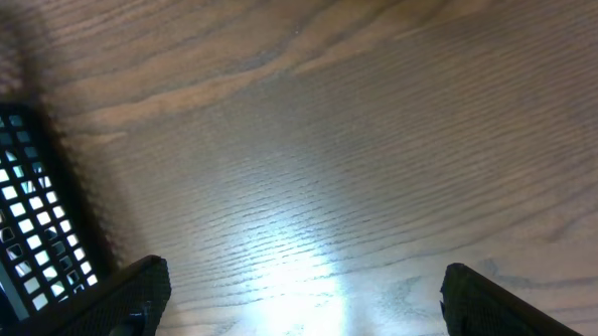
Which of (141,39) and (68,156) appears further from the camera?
(68,156)

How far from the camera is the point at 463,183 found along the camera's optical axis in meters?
0.241

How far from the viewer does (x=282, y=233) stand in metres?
0.264

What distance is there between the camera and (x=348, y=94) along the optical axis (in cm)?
23.6

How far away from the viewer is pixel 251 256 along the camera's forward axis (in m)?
0.271

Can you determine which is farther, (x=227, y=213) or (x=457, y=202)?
(x=227, y=213)

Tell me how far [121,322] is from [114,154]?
22.3 cm

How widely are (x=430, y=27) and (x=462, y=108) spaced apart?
61mm

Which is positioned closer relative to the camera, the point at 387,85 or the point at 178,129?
the point at 387,85

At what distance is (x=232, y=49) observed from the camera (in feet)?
0.780

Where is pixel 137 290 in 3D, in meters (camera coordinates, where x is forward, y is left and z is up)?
(0.082, 0.040, -0.030)

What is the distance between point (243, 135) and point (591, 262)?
0.282 metres

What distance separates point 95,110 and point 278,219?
0.169m

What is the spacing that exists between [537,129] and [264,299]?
248mm

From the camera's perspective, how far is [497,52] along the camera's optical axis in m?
0.220

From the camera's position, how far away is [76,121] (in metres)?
0.261

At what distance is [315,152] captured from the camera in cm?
24.8

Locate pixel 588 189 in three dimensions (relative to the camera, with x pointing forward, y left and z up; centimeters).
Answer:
(23.3, -21.1, -1.6)

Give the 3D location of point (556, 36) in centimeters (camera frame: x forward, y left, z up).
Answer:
(21.5, -17.3, 8.9)

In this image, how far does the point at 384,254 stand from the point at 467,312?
0.183 m

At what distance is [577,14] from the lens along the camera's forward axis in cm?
21.1
